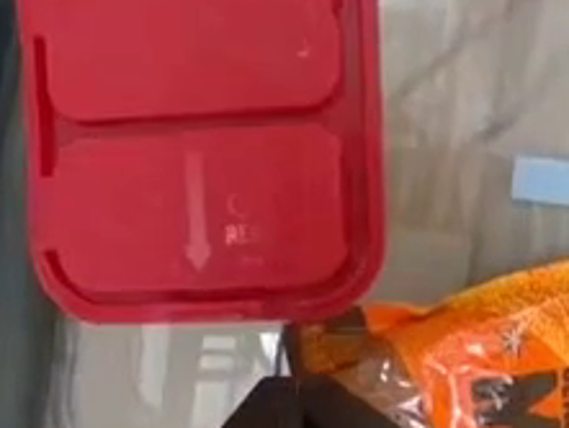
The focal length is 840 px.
### How much larger is the depth of point [493, 416] than that of point [263, 220]? A rough figure will do. Reply in plain English.
Something like 6 cm.

### Camera distance of point [248, 272]? A rough figure will do. Reply in plain English.
Estimated at 11 cm.

### From the camera, how far is point [269, 140]? A rough figure will do. Reply in plain English.
Estimated at 11 cm.

### Find the depth of point [50, 50]. A rough figure will do. Reply in plain English.
Estimated at 11 cm.

